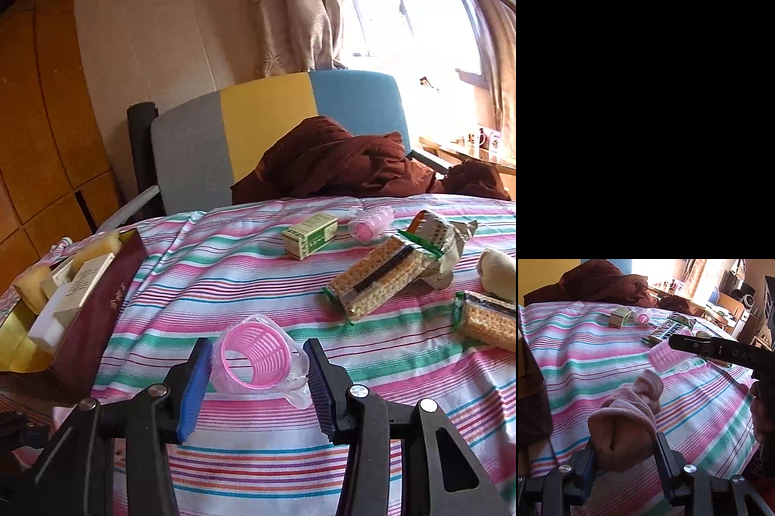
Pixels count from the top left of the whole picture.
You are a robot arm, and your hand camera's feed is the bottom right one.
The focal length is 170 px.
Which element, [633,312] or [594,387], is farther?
[633,312]

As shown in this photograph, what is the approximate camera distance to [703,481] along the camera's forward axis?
0.07 m

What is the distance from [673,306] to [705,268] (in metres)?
1.25

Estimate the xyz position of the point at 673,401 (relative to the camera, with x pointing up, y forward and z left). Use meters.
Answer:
(-0.018, 0.211, -0.034)

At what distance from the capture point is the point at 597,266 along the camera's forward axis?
44.0cm

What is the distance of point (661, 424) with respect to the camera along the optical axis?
0.17 m

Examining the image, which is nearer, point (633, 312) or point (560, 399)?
point (560, 399)

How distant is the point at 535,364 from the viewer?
101mm

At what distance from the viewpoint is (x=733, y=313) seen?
6.250 feet

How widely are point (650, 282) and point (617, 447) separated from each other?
1.50 m

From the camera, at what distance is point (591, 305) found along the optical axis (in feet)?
1.37

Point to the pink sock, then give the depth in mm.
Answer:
(623, 431), 101 mm

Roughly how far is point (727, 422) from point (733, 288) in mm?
2827

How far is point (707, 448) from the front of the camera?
0.17 m

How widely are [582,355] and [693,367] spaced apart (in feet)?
0.66

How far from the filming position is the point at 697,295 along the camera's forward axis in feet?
5.25

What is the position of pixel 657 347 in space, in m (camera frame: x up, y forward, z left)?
(0.047, 0.194, -0.014)

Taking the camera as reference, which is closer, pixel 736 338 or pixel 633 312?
pixel 633 312
